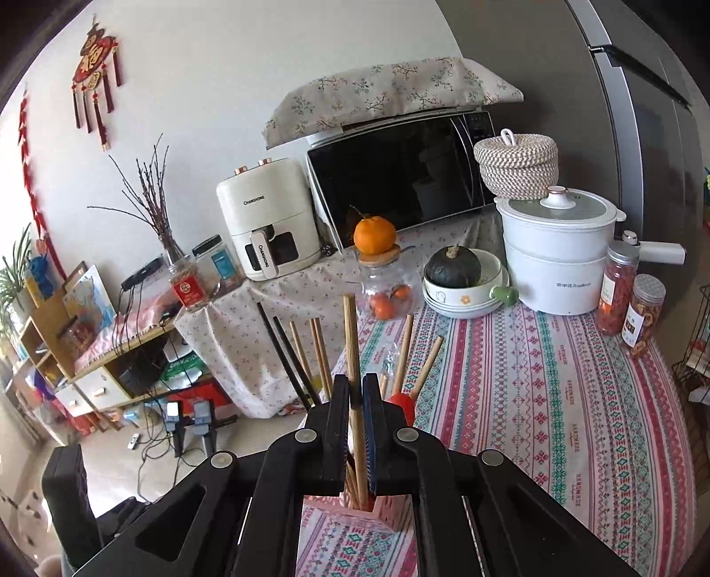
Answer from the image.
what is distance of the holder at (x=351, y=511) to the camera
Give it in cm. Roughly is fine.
18 cm

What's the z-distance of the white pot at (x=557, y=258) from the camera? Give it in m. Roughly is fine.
0.32 m

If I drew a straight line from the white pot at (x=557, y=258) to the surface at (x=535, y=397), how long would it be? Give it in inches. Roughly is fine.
8 in

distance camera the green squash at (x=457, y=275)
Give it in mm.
434 mm

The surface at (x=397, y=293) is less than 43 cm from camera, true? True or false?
False

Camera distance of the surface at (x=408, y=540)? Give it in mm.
207 mm

